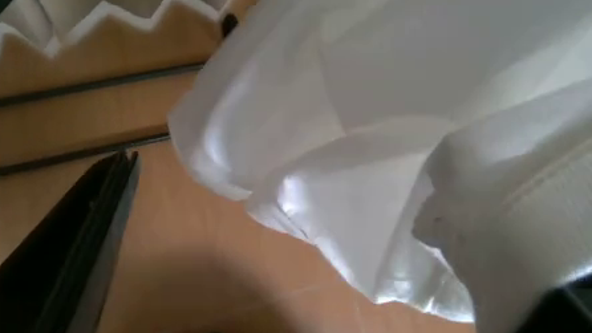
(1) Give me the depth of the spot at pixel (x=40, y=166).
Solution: 982 mm
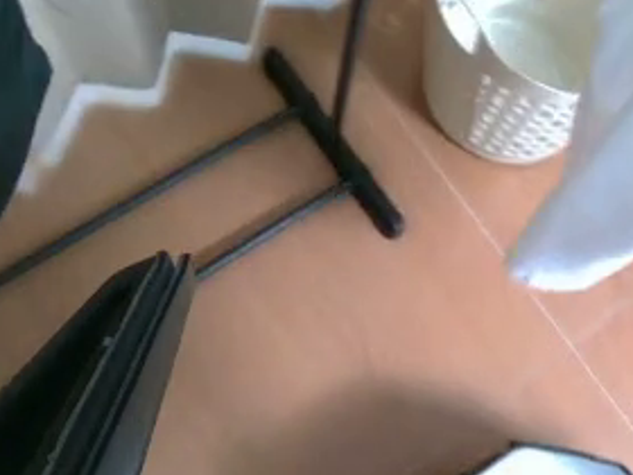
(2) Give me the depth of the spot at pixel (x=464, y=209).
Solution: 1339 mm
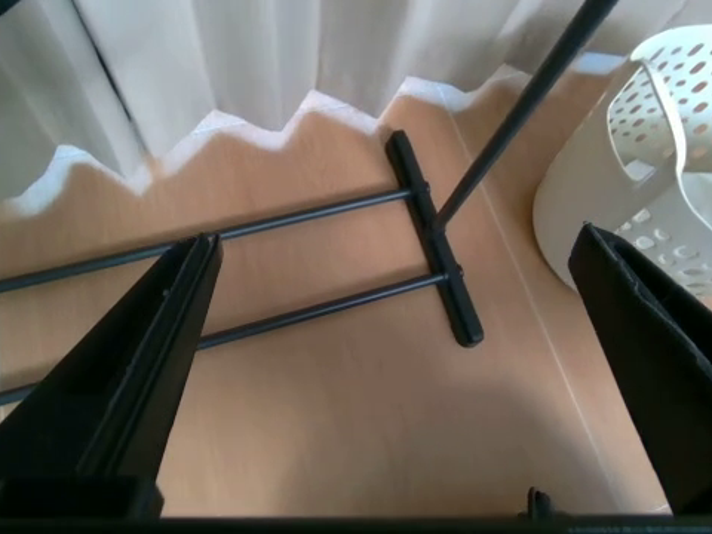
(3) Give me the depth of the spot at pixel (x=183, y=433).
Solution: 704 mm
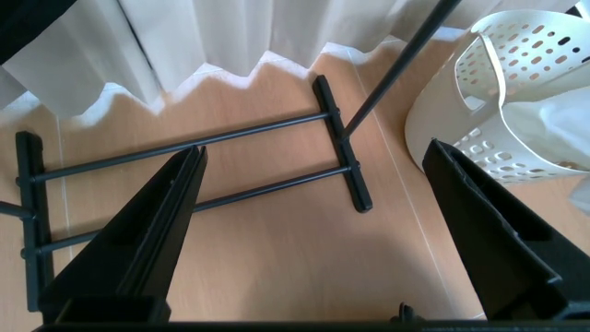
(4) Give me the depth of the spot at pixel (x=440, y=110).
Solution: 672 mm
